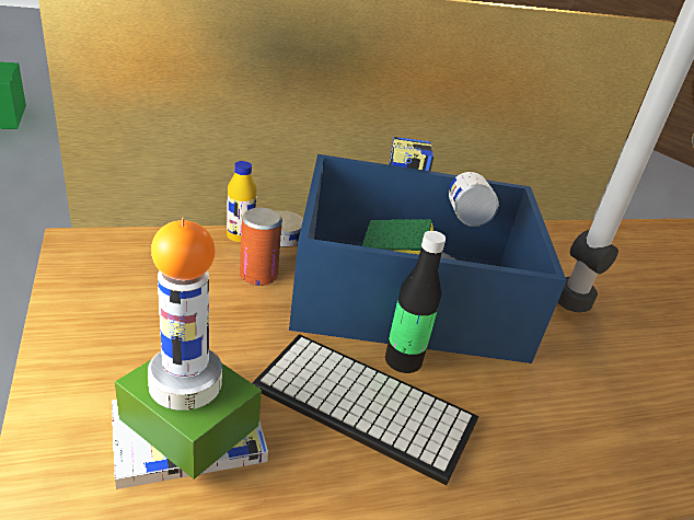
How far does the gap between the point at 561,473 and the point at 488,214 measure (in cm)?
43.4

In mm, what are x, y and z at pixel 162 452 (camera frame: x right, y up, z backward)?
(-223, -233, -761)

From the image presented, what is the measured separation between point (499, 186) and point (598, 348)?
33.8 centimetres

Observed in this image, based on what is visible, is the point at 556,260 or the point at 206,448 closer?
the point at 206,448

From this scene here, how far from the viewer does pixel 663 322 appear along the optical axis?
45.94 inches

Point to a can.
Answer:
[259, 246]

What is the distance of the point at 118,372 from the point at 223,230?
406mm

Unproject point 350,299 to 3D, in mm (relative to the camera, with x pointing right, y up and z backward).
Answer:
(6, -61, -969)

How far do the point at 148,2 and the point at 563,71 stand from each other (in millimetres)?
1014

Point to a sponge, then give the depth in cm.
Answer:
(396, 234), 108.4 cm

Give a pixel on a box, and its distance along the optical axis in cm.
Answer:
[193, 427], 71.9 cm

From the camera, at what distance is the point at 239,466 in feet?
2.581

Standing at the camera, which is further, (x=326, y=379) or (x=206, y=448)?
(x=326, y=379)

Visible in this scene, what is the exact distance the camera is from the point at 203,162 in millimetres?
1541

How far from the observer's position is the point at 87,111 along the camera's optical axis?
4.615ft

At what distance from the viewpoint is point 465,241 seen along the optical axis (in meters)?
1.235

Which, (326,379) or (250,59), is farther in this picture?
(250,59)

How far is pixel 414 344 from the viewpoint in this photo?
931mm

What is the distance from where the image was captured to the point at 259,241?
103.9 centimetres

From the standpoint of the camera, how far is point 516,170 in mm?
1781
